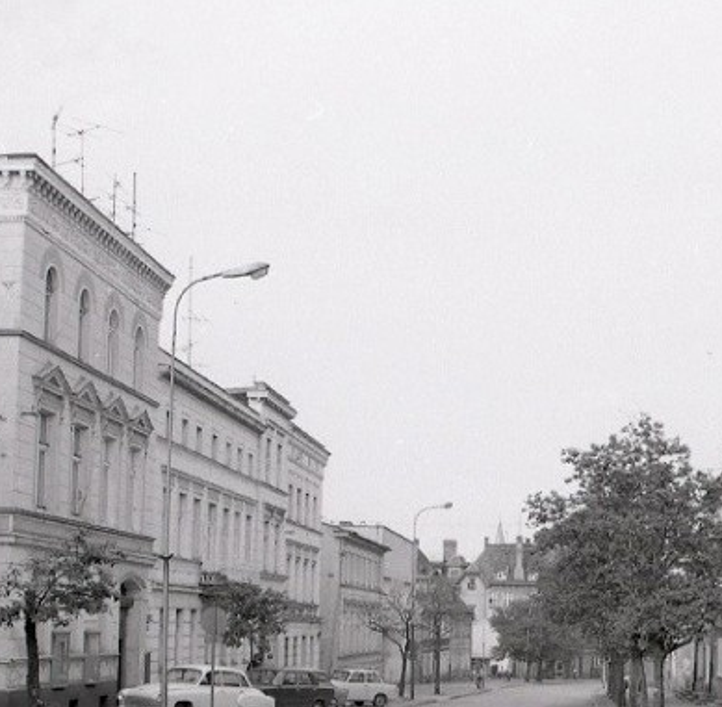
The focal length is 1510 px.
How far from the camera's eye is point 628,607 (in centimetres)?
3252

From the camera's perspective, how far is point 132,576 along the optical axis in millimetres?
43118

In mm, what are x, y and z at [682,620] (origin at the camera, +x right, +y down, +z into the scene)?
(6999, 5821, 32620)

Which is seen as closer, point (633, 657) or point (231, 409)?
point (633, 657)

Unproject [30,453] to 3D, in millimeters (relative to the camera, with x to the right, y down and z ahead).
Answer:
(-7972, 2428, 36478)

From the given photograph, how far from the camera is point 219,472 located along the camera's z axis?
57.2m

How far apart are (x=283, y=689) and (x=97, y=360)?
1050 centimetres

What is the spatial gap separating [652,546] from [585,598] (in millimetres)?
3426

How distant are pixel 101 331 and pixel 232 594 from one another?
41.2 feet

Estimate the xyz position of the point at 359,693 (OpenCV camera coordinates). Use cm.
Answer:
(-7, 1225, 5389)

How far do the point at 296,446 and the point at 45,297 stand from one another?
35.6 m

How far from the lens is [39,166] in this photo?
36.7 metres

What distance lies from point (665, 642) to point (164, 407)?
71.7ft

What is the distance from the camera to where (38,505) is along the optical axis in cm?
3694

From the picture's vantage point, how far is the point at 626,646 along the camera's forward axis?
33.6 metres

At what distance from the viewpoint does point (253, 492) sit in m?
63.3

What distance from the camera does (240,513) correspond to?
61.0m

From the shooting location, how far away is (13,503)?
35.4 metres

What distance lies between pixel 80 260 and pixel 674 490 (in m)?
16.7
